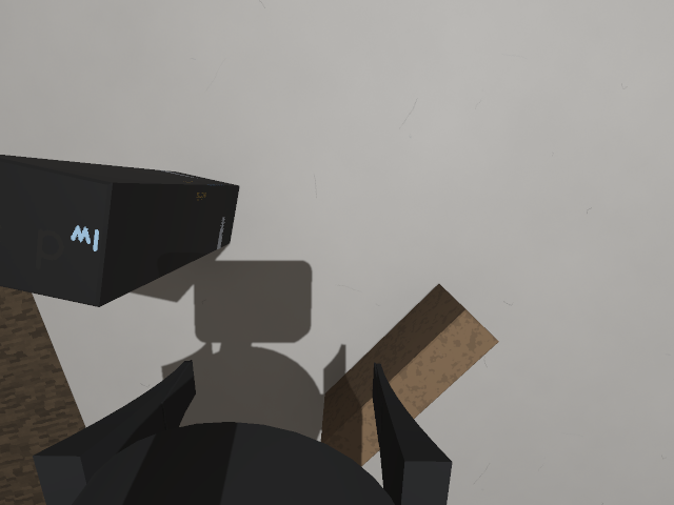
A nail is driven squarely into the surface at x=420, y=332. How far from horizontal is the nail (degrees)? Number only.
0
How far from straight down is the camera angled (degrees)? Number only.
10
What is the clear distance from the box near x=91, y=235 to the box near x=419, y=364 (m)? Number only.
0.11
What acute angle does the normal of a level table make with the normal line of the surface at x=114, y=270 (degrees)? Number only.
90
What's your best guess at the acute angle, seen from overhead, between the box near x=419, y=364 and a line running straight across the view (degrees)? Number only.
47
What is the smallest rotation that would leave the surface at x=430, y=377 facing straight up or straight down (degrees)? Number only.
0
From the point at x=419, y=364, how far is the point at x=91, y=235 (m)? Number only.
0.15
